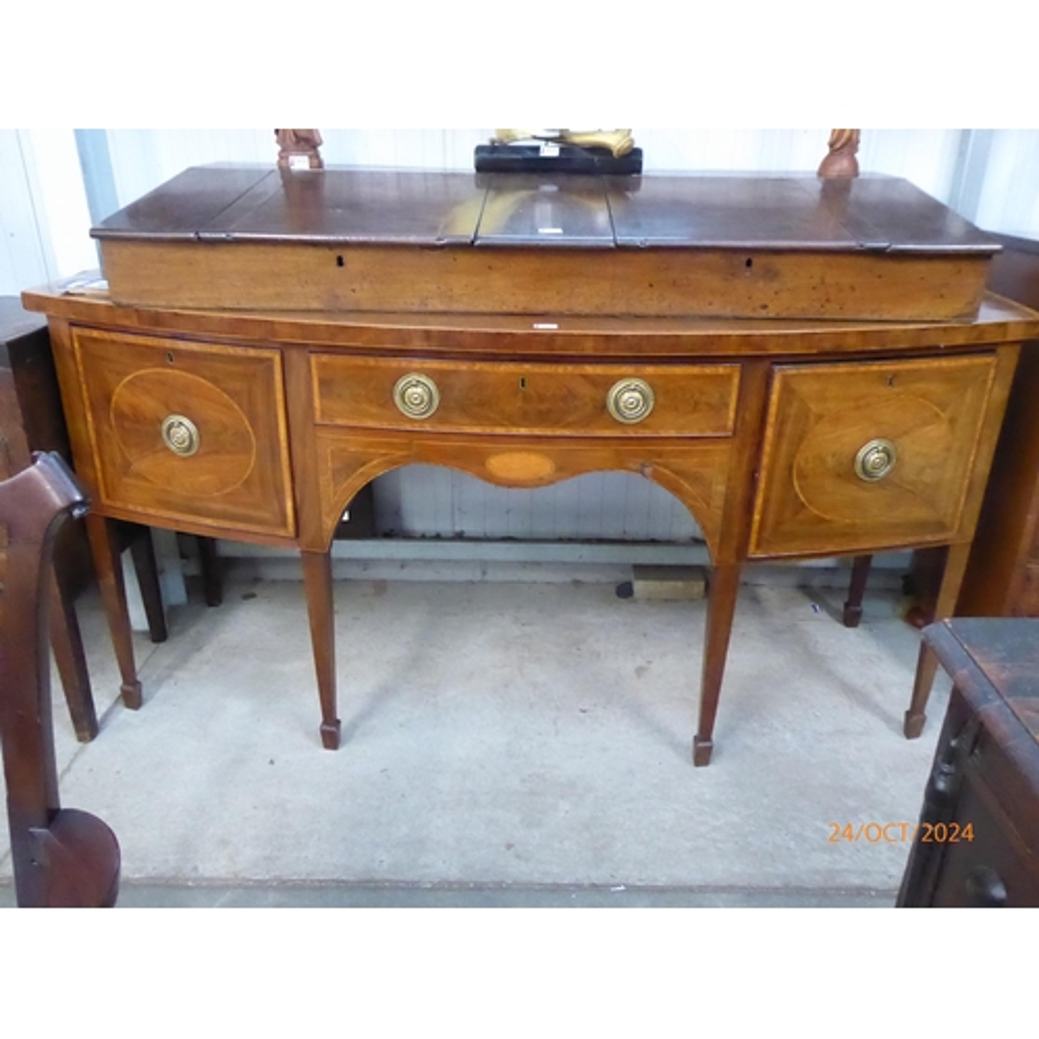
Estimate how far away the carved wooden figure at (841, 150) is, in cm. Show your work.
Endpoints: (838, 128), (838, 177)
True size ≈ 9.6 cm
Size in the image = 177 - 128 = 49 px
Focal length ≈ 830 px
Distance = focal length × true size / size in the image = 830 × 9.6 / 49 = 162.6 cm
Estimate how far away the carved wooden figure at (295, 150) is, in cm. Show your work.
Endpoints: (276, 143), (322, 143)
True size ≈ 9.2 cm
Size in the image = 322 - 276 = 46 px
Distance = focal length × true size / size in the image = 830 × 9.2 / 46 = 166.0 cm
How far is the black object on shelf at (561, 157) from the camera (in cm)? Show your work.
Endpoints: (474, 157), (642, 160)
True size ≈ 32.6 cm
Size in the image = √((642 - 474)² + (160 - 157)²) = 168 px
Distance = focal length × true size / size in the image = 830 × 32.6 / 168 = 161.1 cm
